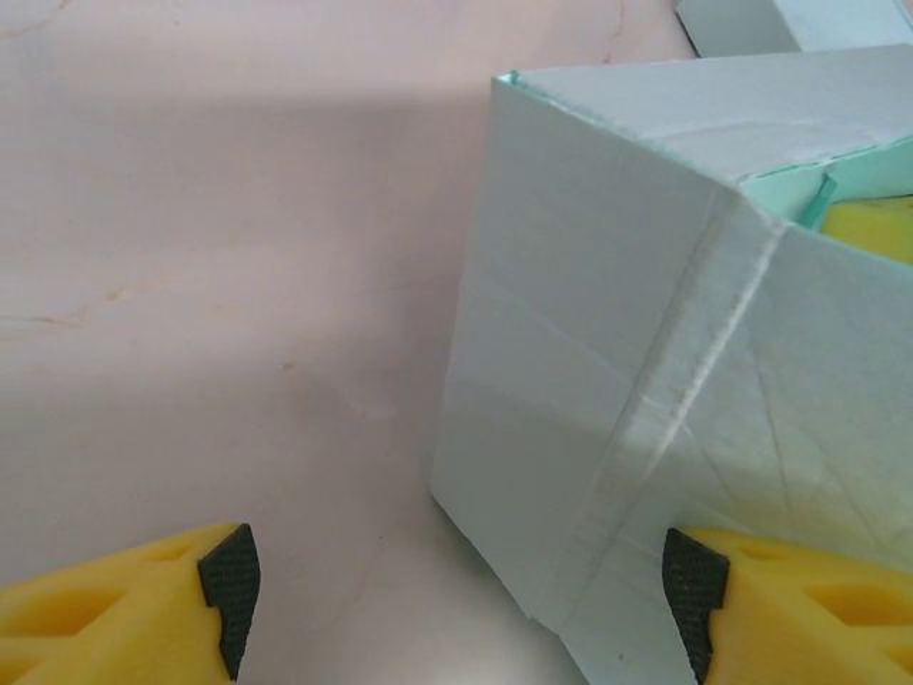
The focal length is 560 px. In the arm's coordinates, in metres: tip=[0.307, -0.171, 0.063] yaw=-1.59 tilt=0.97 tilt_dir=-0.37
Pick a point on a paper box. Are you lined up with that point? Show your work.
Paper box: at (676, 357)
Spot straight below the gripper: (376, 566)
Error right in the image ≈ 0.017 m
Error up in the image ≈ 0.023 m
Image right, in the arm's axes = (cos(yaw), sin(yaw)) = (cos(-1.59), sin(-1.59)) = (-0.019, -1.000)
Image up, in the arm's axes = (-sin(yaw), cos(yaw)) = (1.000, -0.019)
Move = error right × image right + error up × image up = 0.017 × (-0.019, -1.000) + 0.023 × (1.000, -0.019) = (0.023, -0.017) m
New position = tip + move = (0.307, -0.171) + (0.023, -0.017) = (0.330, -0.188) m
Distance to move = √(0.023² + (-0.017)²) = 0.029 m
Lined up (within 0.02 m)? 0.029 ≥ 0.02, so no
